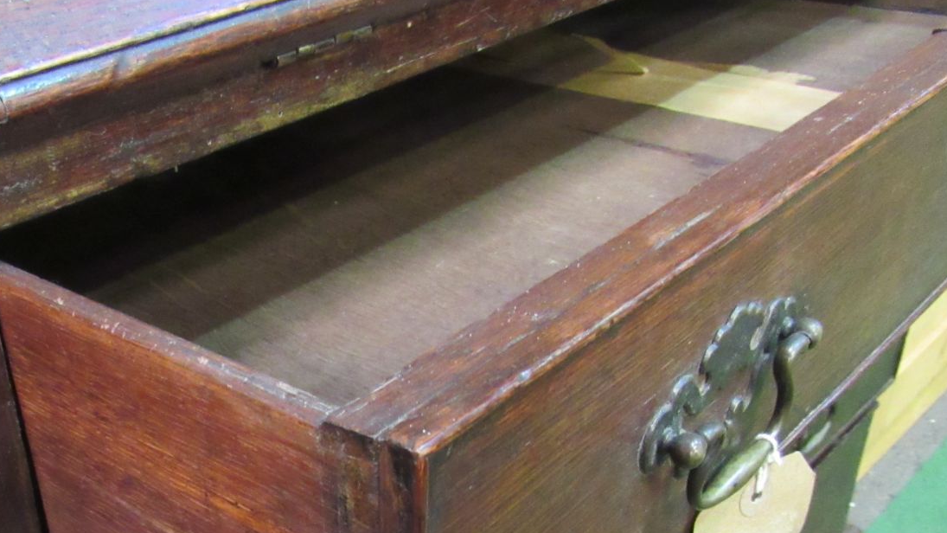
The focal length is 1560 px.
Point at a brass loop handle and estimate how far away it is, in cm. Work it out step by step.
Location: (764, 439)
Endpoints: (704, 510), (818, 322)
Apparent size = sqrt((818 - 704)**2 + (510 - 322)**2) = 220 px
Real size ~ 7.0 cm
Distance from the camera = focal length * real size / apparent size = 1560 * 7.0 / 220 = 49.6 cm
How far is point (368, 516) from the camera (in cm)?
37.6
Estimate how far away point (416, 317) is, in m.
0.509
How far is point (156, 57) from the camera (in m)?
0.425
